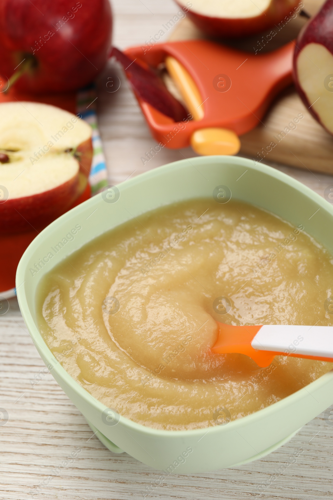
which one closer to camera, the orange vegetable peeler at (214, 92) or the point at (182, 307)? the point at (182, 307)
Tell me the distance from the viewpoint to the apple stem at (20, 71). 41.6 cm
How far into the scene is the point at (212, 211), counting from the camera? 34.1 cm
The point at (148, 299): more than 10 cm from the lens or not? yes
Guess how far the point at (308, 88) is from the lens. 38.5 cm
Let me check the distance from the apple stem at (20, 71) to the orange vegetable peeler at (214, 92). 11.6 cm
